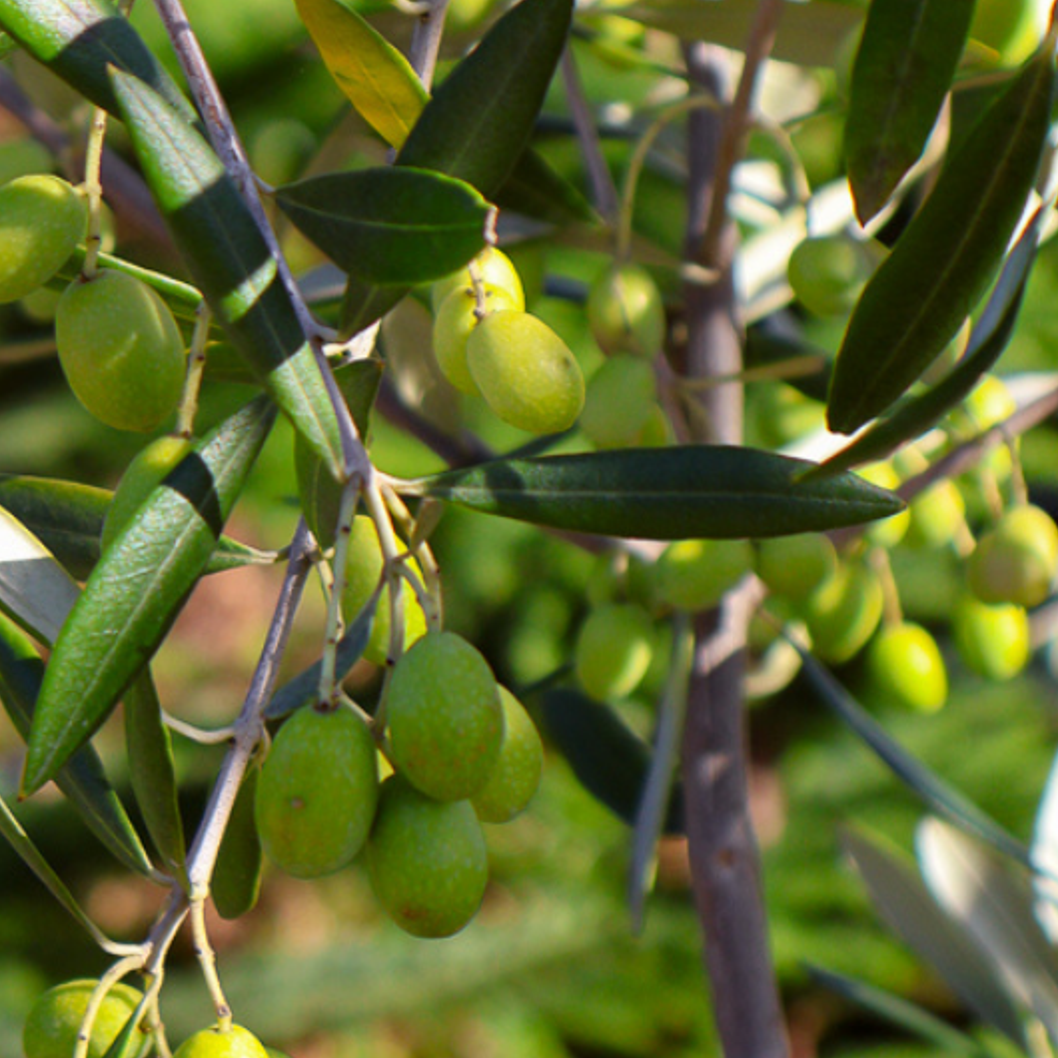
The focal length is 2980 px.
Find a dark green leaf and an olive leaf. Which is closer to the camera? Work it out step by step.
Dark green leaf: at (132, 98), depth: about 30.4 cm
Olive leaf: at (665, 492), depth: about 34.0 cm
Depths: 30.4 < 34.0
Closer: dark green leaf
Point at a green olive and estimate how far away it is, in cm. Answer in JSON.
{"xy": [316, 791], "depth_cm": 31.9}
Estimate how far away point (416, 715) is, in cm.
31.5
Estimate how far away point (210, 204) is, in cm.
30.9
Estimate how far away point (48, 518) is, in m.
0.38
